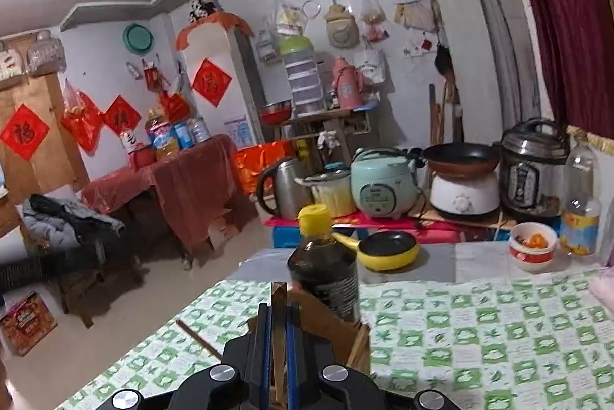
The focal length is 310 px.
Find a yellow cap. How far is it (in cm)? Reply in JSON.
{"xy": [314, 219], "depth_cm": 30.8}
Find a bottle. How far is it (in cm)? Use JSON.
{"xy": [322, 267], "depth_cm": 30.5}
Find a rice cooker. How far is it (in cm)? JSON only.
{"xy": [384, 180], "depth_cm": 88.8}
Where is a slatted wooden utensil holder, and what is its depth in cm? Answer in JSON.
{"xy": [350, 339], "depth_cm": 28.8}
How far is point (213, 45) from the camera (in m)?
2.191
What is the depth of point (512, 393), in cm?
28.2
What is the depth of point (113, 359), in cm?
134.8
